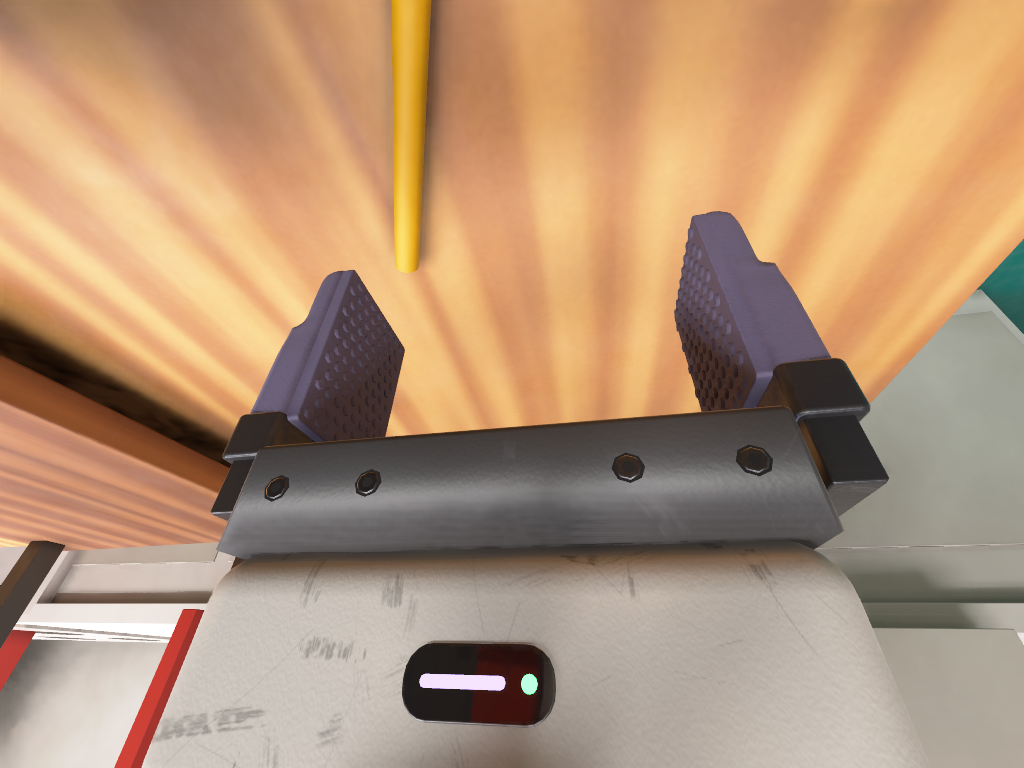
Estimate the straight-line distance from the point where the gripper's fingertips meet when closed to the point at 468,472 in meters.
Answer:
0.076

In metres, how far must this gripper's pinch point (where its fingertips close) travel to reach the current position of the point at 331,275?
0.057

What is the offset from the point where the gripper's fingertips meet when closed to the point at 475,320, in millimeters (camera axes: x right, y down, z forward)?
(-25, -10, 116)

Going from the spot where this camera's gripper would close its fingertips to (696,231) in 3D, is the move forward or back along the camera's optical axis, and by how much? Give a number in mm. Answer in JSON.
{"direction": "back", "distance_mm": 26}

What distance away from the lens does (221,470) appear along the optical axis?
364mm

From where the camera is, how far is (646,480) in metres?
0.060

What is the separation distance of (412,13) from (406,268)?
0.318ft

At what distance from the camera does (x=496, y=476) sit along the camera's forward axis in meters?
0.066

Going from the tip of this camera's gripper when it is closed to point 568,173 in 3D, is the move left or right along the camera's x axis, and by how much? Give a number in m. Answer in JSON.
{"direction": "right", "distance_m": 0.020}

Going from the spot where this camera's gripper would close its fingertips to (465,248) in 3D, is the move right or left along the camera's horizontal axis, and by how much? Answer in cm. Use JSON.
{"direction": "left", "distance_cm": 2.7}

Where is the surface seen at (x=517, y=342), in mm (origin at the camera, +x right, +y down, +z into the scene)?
(4, -26, 260)

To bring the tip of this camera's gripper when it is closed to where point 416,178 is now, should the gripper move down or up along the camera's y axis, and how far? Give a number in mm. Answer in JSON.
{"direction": "up", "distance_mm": 54}

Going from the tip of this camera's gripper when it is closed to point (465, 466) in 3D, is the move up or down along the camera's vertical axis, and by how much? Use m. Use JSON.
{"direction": "down", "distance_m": 0.042}

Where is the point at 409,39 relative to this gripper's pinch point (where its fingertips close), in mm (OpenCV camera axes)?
(-35, -79, -1)

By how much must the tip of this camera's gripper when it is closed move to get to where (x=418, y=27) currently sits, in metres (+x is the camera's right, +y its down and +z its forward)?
(-0.032, -0.081, -0.003)

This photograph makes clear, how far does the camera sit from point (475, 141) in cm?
16.2

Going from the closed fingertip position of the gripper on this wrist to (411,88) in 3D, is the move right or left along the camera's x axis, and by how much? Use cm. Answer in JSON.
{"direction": "left", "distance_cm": 3.7}

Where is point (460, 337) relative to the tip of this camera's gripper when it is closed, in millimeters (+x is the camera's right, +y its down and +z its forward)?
(-36, -1, 129)
